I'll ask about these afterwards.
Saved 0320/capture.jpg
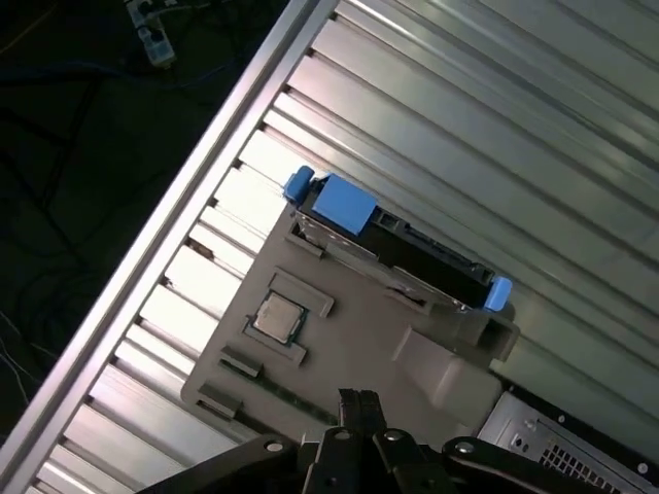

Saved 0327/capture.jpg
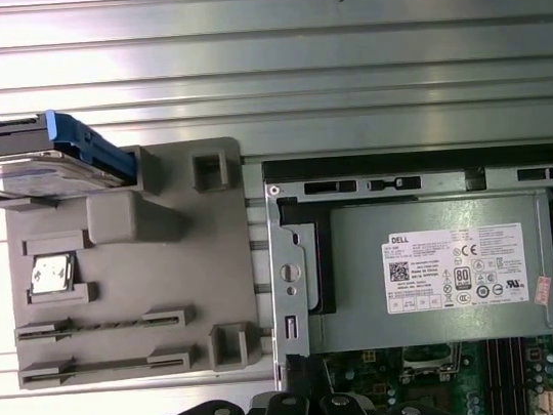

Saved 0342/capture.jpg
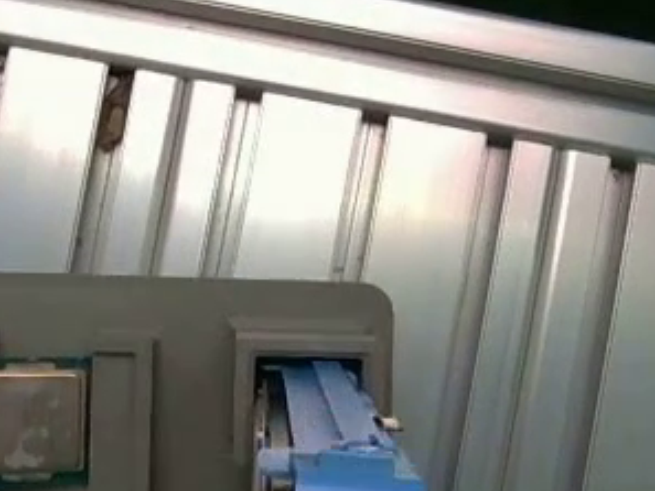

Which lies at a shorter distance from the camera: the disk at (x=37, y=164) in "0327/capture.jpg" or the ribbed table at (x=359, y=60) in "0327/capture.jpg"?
disk
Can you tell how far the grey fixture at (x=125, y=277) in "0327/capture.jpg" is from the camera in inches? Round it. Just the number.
14
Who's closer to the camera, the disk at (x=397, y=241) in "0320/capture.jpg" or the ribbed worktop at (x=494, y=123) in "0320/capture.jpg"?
disk
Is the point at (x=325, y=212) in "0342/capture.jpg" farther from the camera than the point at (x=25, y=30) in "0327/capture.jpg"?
no
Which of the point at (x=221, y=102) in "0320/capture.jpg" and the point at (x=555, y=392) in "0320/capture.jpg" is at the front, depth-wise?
point at (x=555, y=392) in "0320/capture.jpg"
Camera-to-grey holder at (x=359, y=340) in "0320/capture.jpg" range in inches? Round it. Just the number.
13
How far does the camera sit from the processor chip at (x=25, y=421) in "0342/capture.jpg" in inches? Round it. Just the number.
9
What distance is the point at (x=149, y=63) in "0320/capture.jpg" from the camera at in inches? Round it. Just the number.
44
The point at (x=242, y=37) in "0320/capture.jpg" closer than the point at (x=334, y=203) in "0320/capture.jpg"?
no
